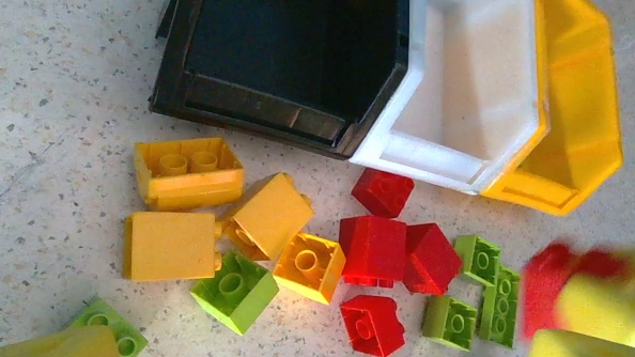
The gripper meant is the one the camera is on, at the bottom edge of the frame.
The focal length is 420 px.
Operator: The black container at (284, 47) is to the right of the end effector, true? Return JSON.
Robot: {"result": false}
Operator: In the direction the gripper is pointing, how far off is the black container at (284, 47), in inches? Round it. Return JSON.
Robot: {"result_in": 9}
